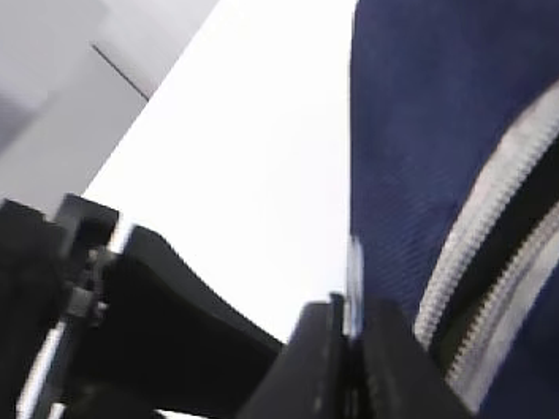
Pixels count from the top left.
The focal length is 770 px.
The depth of point column 37, row 162 is 46.2 in.
A string stretched from point column 165, row 233 to point column 173, row 22 would measure 19.4 in.
Relative to the camera, point column 165, row 233 sits at a depth of 25.3 in.
The nearer to the camera, of point column 179, row 21 and point column 252, row 408, is point column 252, row 408.
The z-distance from the camera to point column 173, row 22 is 41.5 in.
Comparing point column 217, row 171 and point column 40, row 196, the more distant object is point column 40, row 196.
